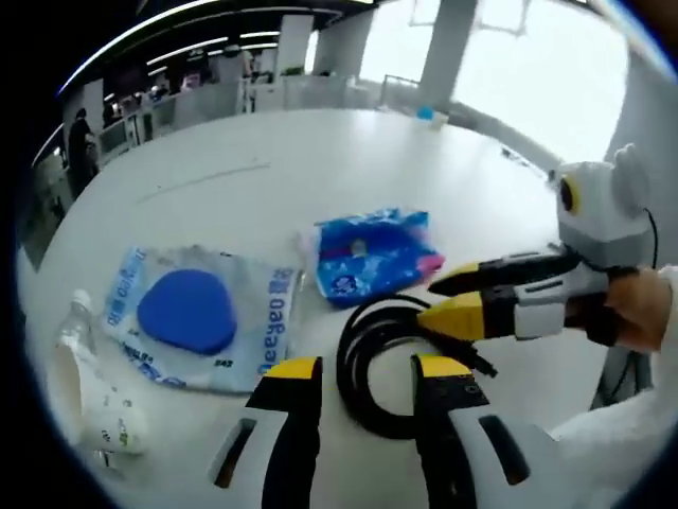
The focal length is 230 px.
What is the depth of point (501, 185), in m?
0.492
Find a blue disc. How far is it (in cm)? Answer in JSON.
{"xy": [186, 312], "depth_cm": 14.1}
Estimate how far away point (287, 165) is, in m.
0.354
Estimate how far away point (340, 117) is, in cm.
70.6
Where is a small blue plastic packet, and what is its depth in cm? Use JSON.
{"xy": [366, 257], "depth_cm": 21.6}
